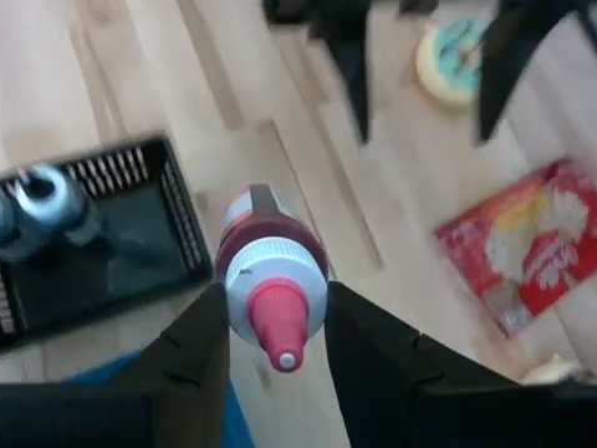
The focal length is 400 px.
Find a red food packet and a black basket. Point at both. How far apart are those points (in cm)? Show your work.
Red food packet: at (534, 240), depth ≈ 34.3 cm
Black basket: at (23, 300), depth ≈ 29.4 cm
Difference across the image ≈ 41.4 cm
Depth difference = 34.3 - 29.4 = 4.9 cm
Total distance = √(difference across the image² + depth difference²) = √(41.4² + 4.9²) = 41.7 cm
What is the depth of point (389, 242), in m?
0.34
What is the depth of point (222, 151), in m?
0.34
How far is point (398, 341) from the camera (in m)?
0.07
